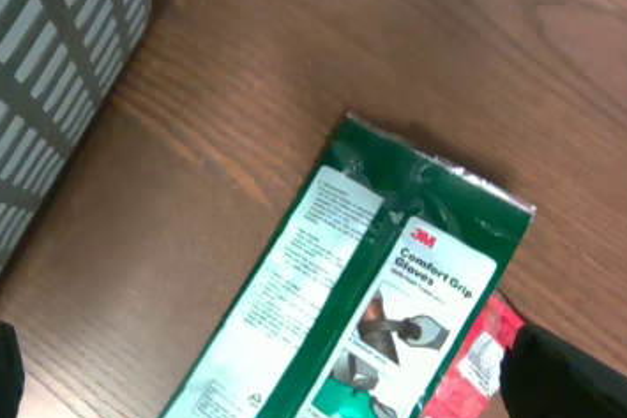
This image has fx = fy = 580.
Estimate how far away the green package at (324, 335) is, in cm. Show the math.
Real size ~ 13.3 cm
Edge pixels: (245, 286), (428, 400)
Size in pixels = sqrt((428 - 245)**2 + (400 - 286)**2) = 216 px
Distance = focal length * real size / size in pixels = 580 * 13.3 / 216 = 35.7 cm
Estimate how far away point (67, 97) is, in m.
0.303
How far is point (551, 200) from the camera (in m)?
0.426
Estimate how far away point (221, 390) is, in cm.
36.4
